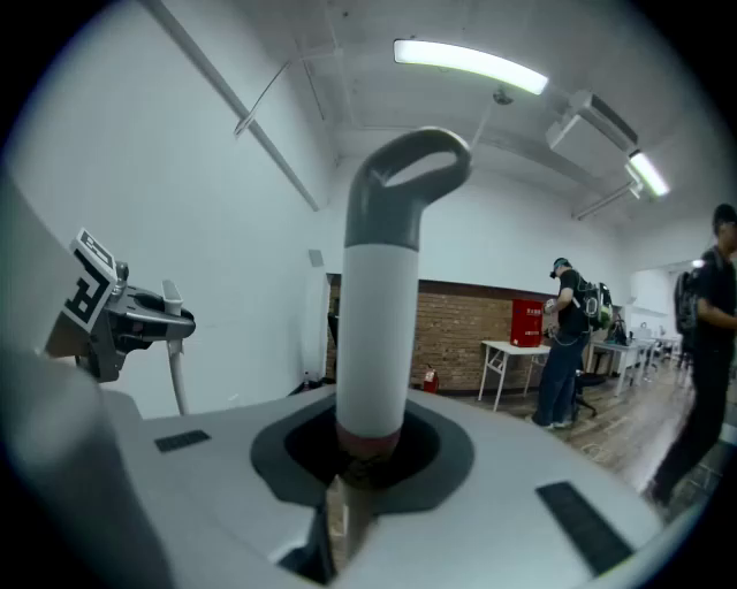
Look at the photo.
<question>Please give distance of the broom handle located at (381, 322) from the spot at pixel (299, 335). Give it in m.</question>
<answer>1.90</answer>
<question>how about the broom handle located at (381, 322), is it farther than 0.12 metres from the camera
(yes/no)</question>
<answer>no</answer>
<question>What's the depth of the spot at pixel (299, 335) in this frame? Give it in m.</question>
<answer>1.75</answer>
<question>How far is the spot at pixel (466, 381) away from the spot at pixel (258, 175)? Give it in m.</question>
<answer>2.88</answer>
<question>Distance from camera: which is greater, the spot at pixel (258, 175) or the spot at pixel (466, 381)?</question>
<answer>spot at pixel (466, 381)</answer>
<question>farther from camera: the spot at pixel (287, 329) or the spot at pixel (491, 205)?</question>
<answer>spot at pixel (491, 205)</answer>
